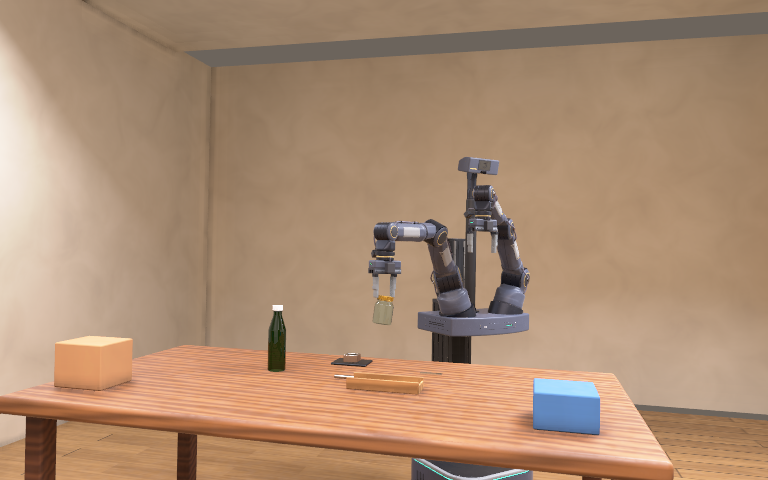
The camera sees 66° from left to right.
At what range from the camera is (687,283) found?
4653 mm

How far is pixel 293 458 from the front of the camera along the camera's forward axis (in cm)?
339.8

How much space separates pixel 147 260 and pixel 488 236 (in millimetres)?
2810

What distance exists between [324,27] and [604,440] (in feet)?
12.680

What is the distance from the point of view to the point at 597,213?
482.1 centimetres

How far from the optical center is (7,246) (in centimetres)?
351.4

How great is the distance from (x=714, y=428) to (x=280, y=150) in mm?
4130

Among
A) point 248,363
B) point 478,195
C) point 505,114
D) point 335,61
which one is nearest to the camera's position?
point 248,363

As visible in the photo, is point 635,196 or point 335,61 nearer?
point 635,196

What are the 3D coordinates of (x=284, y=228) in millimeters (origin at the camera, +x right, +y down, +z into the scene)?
(-918, -106, 5482)

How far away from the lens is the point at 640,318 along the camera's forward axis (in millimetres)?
4733

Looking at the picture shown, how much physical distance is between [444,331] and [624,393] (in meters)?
0.937

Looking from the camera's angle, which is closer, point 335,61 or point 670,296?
point 670,296

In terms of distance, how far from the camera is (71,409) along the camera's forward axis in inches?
61.16

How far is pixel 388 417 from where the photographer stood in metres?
1.486

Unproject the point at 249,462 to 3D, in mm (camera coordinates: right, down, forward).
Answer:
(-752, 1245, 3323)

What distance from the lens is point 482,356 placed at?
5030 mm

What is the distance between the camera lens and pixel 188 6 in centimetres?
412.4

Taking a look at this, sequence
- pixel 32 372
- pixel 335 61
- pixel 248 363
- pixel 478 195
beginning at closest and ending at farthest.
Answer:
pixel 248 363
pixel 478 195
pixel 32 372
pixel 335 61

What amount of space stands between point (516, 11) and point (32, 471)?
3.811m

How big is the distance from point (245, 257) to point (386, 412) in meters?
4.259

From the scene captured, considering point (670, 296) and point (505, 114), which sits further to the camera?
point (505, 114)

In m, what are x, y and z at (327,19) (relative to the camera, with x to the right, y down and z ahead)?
(-0.410, -1.601, 4.314)
